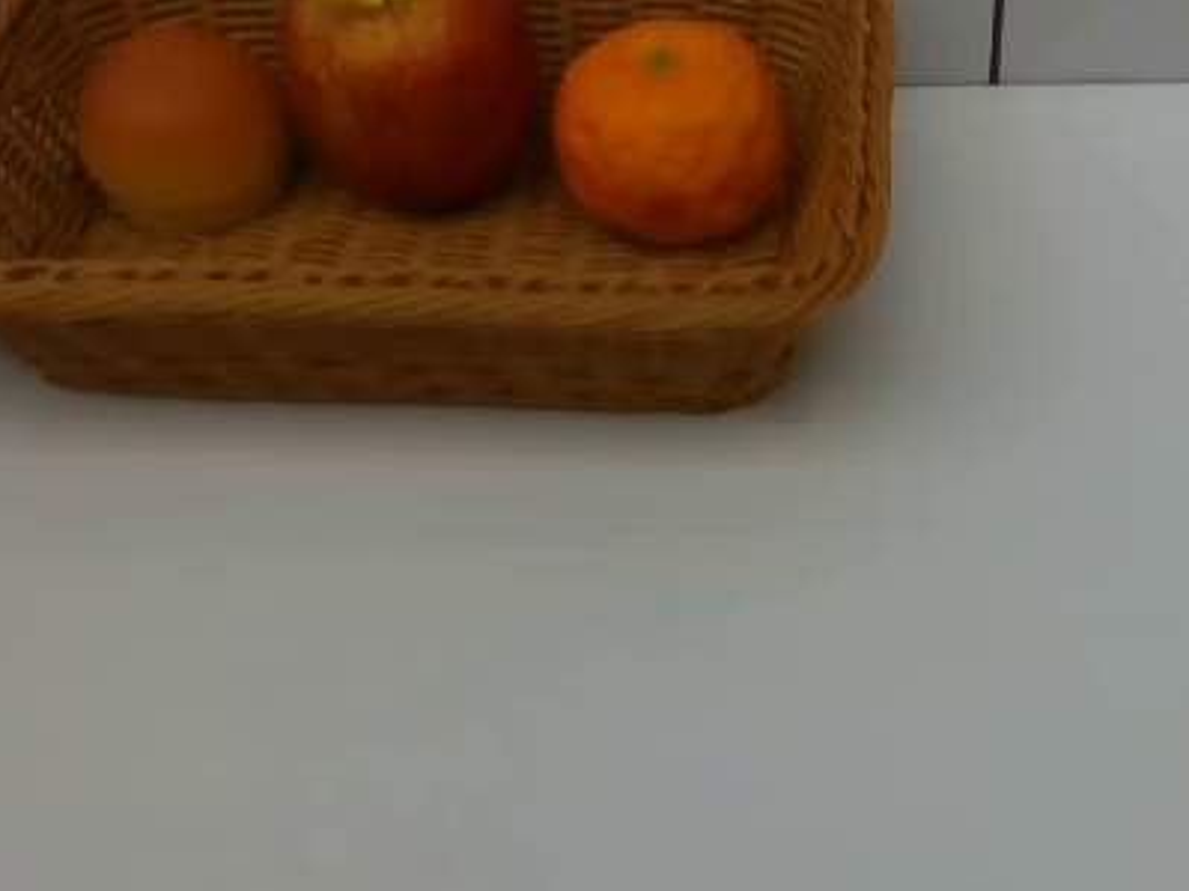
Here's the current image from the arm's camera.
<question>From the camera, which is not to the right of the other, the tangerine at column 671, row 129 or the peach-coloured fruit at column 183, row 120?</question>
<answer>the peach-coloured fruit</answer>
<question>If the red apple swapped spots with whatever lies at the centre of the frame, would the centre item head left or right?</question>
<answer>left</answer>
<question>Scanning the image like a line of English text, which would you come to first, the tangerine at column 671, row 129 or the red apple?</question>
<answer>the red apple</answer>
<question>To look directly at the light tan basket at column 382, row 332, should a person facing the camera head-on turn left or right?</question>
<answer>right</answer>
